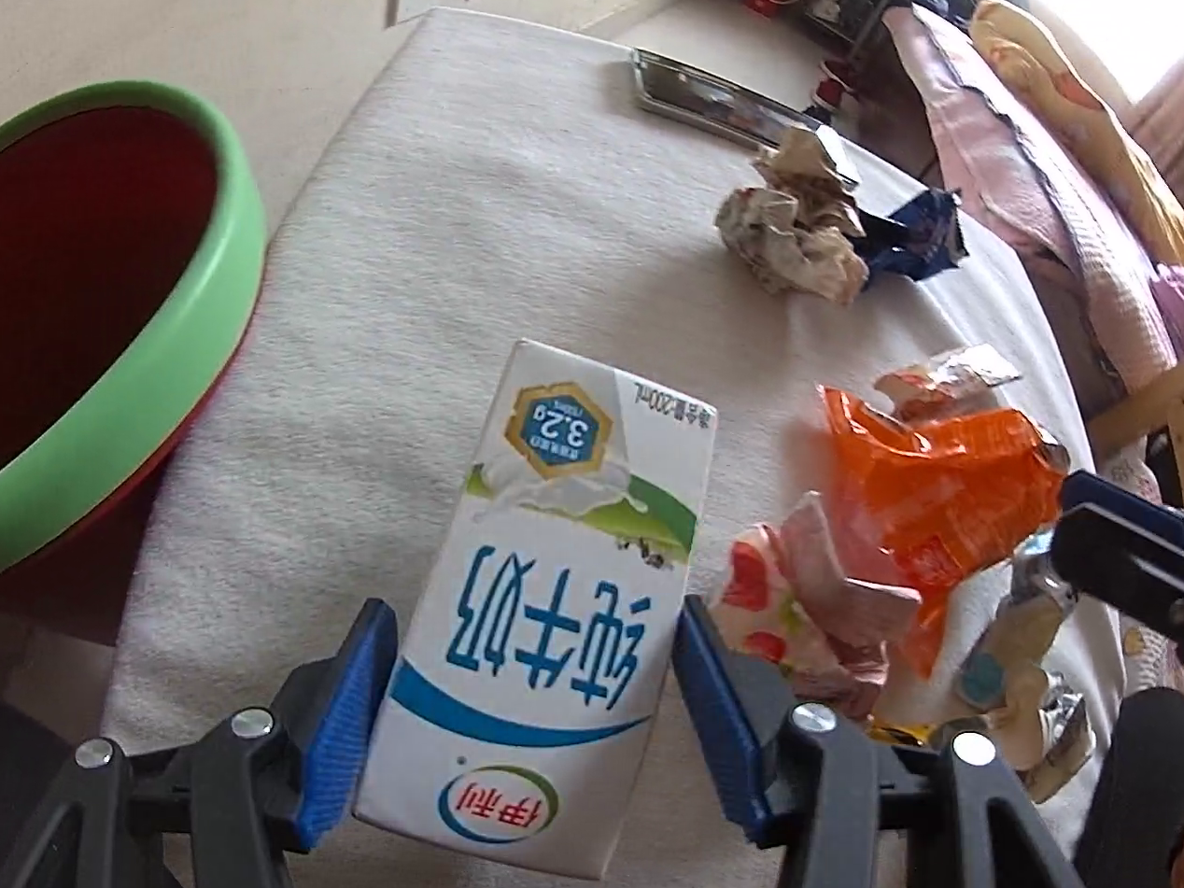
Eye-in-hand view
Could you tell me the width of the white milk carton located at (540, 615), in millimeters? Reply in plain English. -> The width across the white milk carton located at (540, 615) works out to 50 millimeters.
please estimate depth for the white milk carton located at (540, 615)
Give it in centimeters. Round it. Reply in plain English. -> Relative to the camera, the white milk carton located at (540, 615) sits at a depth of 11 centimeters.
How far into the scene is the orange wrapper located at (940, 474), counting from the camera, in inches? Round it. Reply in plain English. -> From the lens, the orange wrapper located at (940, 474) is about 7 inches away.
